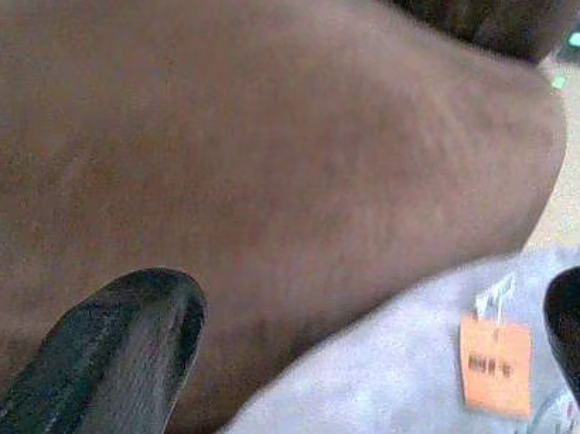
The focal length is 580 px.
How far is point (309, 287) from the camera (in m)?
0.366
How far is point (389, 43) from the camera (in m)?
0.521
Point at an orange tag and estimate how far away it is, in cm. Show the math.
Position in the image: (495, 352)
Edges: (495, 323), (495, 412)
Size in pixels = 412 - 323 = 89 px
Physical size: about 4.9 cm
Depth = focal length * physical size / size in pixels = 580 * 4.9 / 89 = 31.9 cm
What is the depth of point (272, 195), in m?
0.372
